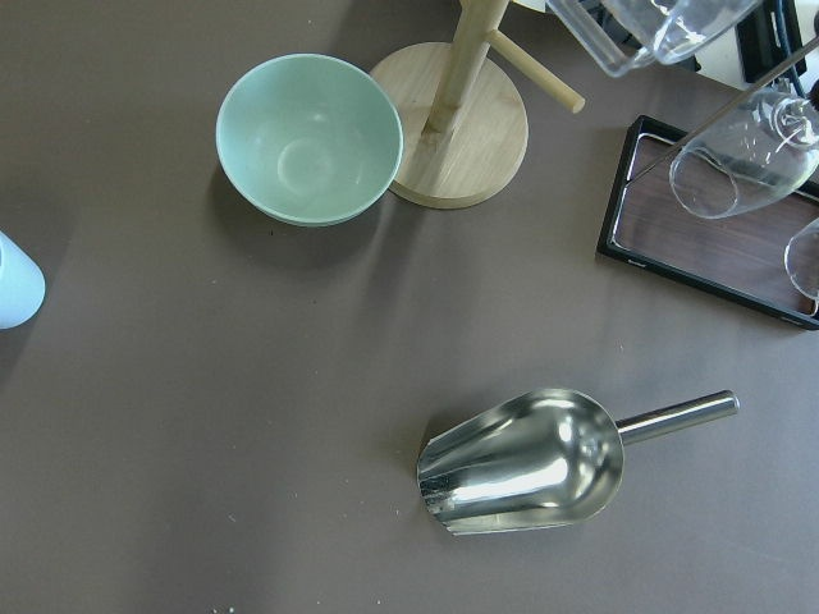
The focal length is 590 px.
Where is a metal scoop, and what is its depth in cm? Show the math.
Location: (535, 461)
Endpoints: (573, 390), (585, 519)
Size in the image = √((585 - 573)² + (519 - 390)²) = 130 px
Actual size ≈ 9.3 cm
Depth = focal length × actual size / size in the image = 590 × 9.3 / 130 = 42.2 cm
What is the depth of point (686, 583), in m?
0.458
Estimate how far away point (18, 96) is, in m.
0.463
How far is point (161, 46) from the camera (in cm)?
49.0
